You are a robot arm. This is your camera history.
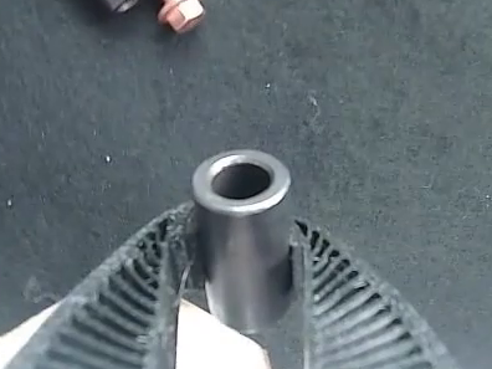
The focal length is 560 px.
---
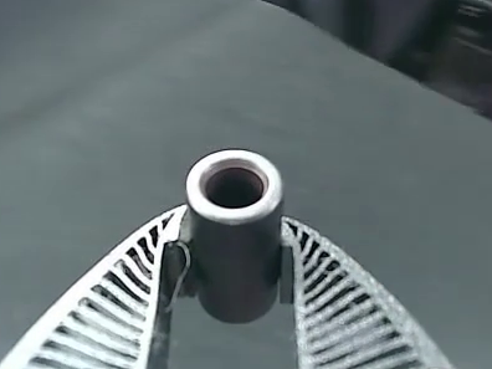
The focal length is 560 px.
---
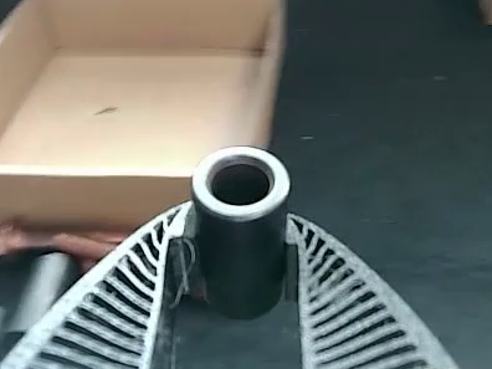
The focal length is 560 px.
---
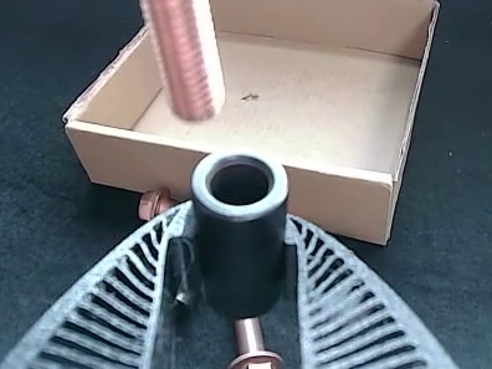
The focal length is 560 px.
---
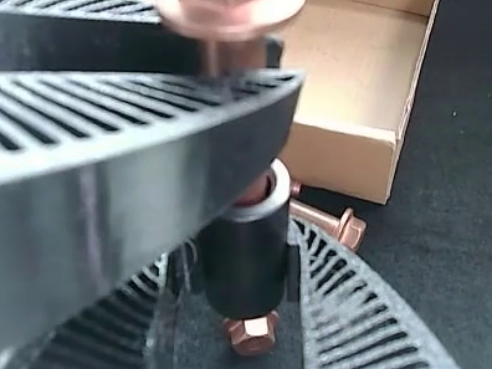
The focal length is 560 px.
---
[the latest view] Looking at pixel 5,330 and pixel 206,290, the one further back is pixel 206,290.
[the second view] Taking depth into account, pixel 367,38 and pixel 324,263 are 26.4 inches apart.
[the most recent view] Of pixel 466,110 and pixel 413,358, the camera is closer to pixel 413,358.
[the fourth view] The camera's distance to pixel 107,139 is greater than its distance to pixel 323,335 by 6.3 inches.
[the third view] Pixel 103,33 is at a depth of 13.9 inches.
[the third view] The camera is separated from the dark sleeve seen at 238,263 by 4.7 inches.
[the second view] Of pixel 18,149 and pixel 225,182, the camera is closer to pixel 225,182.
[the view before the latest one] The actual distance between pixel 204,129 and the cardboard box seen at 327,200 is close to 4.0 inches.
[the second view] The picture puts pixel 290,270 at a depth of 4.9 inches.
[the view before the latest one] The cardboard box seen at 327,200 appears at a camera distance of 9.5 inches.
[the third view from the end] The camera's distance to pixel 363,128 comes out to 12.0 inches.
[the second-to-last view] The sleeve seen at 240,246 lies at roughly 4.6 inches from the camera.
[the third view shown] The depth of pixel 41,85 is 13.6 inches.
